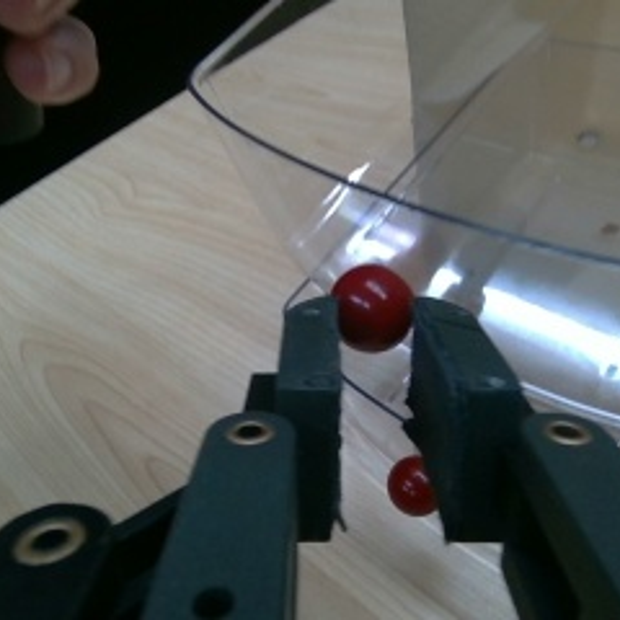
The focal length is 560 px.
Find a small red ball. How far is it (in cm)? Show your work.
Pixel: (412, 497)
Edges: (400, 462), (419, 516)
Apparent size = √((419 - 400)² + (516 - 462)²) = 57 px
Actual size ≈ 1.5 cm
Depth = focal length · actual size / apparent size = 560 · 1.5 / 57 = 14.7 cm
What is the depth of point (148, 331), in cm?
28.8
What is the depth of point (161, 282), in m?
0.312
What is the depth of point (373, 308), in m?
0.100
